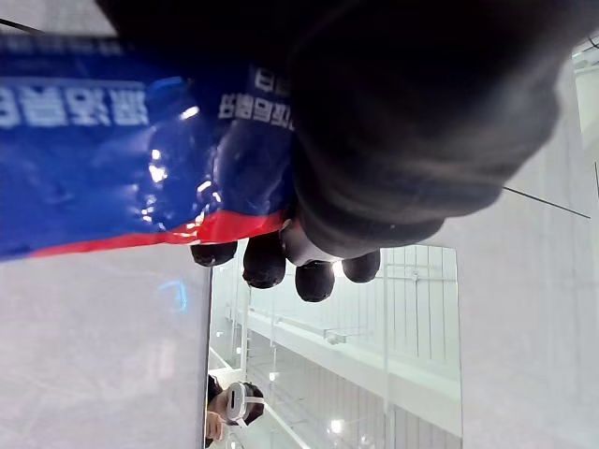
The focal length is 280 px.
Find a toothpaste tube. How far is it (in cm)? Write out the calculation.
Position in the image: (132, 149)
Edges: (146, 51), (146, 244)
Span in pixels = 244 - 51 = 193 px
Real span ≈ 4.7 cm
Depth = focal length · real span / span in pixels = 280 · 4.7 / 193 = 6.8 cm
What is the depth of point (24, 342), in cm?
25.1
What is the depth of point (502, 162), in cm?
6.0
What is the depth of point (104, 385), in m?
0.282
